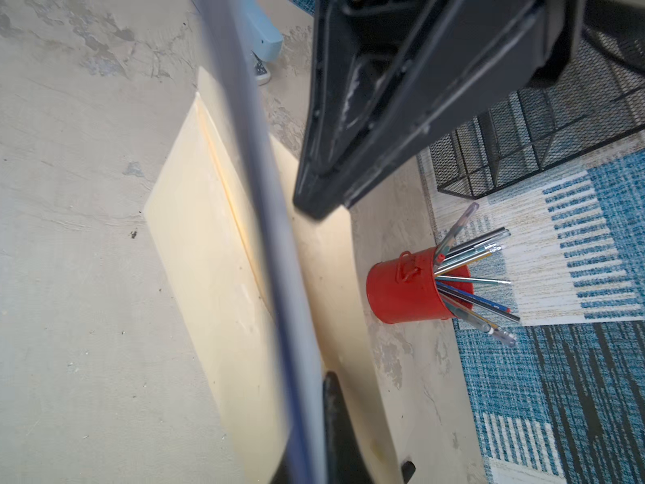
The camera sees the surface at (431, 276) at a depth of 0.338 m.
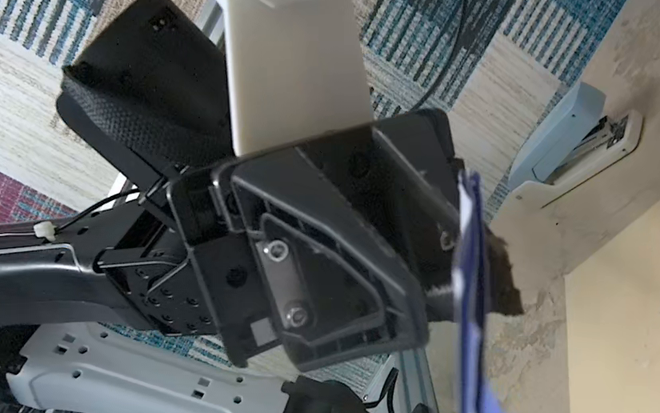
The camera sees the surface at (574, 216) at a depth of 0.470 m.
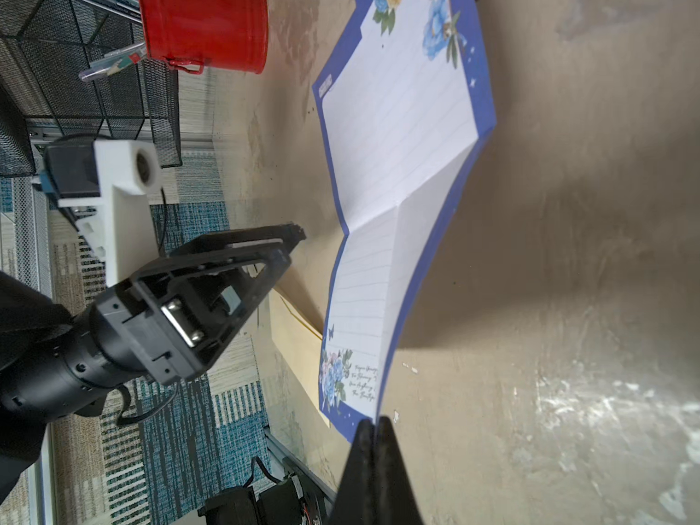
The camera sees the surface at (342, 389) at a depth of 0.234 m.
